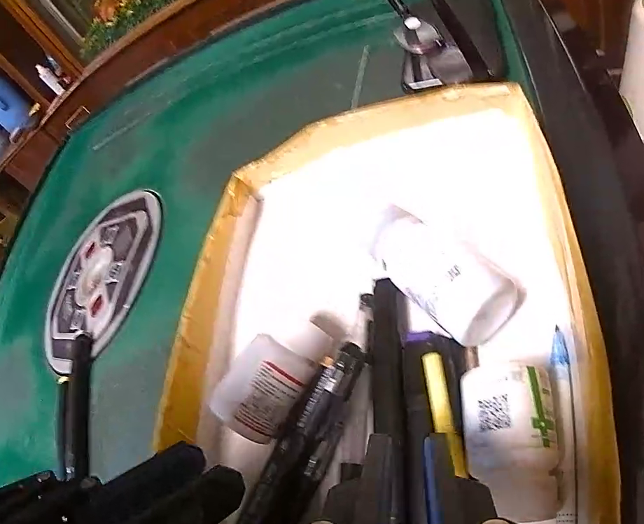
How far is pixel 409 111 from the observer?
0.711ft

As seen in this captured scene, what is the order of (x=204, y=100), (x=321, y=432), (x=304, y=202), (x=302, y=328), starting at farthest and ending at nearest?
(x=204, y=100), (x=304, y=202), (x=302, y=328), (x=321, y=432)

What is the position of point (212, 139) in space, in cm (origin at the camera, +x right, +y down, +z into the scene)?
(-10.7, -11.8, 39.3)

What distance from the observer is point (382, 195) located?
0.233 m

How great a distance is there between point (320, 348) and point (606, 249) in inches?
5.55

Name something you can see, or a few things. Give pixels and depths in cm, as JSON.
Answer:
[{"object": "yellow pen", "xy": [442, 407], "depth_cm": 14.9}, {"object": "blue pen", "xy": [563, 387], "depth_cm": 14.1}, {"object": "round control panel", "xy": [101, 274], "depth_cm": 37.0}]

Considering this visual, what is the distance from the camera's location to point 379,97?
0.310 m

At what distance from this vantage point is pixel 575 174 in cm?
19.2

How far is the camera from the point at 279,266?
0.252 metres

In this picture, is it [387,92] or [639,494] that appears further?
[387,92]

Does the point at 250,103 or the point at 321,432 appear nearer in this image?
the point at 321,432

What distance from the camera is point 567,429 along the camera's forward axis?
13.1cm

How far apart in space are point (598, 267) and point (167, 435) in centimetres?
21.8

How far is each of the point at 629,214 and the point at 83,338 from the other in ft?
1.286

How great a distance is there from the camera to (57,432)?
27.9 centimetres

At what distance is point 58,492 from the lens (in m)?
0.119

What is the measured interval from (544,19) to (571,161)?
0.171 metres

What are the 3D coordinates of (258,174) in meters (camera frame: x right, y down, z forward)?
(-0.041, -0.056, 0.267)
